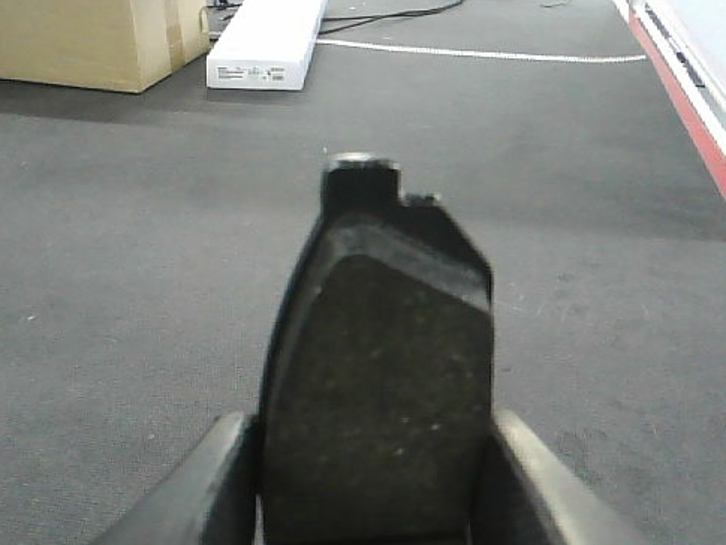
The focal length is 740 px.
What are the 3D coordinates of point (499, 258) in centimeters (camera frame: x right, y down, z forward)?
(12.5, -1.3, 68.3)

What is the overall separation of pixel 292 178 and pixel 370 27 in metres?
0.703

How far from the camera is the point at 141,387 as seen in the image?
520 millimetres

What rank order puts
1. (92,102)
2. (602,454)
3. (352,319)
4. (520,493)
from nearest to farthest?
(520,493) < (352,319) < (602,454) < (92,102)

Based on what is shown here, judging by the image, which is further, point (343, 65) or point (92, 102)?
point (343, 65)

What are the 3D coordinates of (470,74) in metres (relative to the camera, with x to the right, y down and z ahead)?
(0.169, -0.312, 1.172)

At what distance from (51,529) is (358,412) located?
14.41 inches

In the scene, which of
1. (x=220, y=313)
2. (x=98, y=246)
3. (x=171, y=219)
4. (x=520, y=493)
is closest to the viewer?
(x=520, y=493)

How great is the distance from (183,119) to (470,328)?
92.2cm

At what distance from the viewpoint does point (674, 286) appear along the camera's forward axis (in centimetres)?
64.7

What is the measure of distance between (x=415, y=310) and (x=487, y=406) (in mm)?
25

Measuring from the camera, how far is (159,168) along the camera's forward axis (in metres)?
0.841

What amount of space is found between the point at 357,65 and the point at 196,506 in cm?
117.7

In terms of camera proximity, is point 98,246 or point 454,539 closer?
point 454,539

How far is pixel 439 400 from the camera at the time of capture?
11.7 cm

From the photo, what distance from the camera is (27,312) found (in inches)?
23.40

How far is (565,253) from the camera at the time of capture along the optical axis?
0.695m

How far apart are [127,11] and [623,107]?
69.1 centimetres

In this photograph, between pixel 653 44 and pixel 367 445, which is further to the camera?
pixel 653 44

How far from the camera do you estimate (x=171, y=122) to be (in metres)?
0.965

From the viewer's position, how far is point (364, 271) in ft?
0.359

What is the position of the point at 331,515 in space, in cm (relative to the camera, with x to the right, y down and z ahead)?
(-0.5, 4.2, 12.7)

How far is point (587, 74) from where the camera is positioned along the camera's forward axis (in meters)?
1.181
